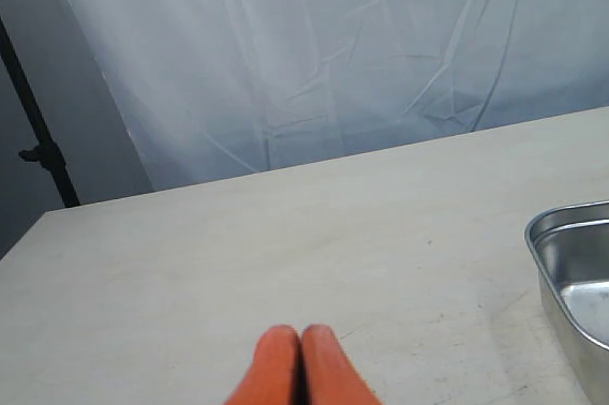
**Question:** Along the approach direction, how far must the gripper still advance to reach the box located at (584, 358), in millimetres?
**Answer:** Looks like 150 mm.

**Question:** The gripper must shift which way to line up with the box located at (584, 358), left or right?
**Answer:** Right for the box located at (584, 358).

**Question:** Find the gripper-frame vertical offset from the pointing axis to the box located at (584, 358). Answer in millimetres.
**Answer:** Shift 100 mm down.

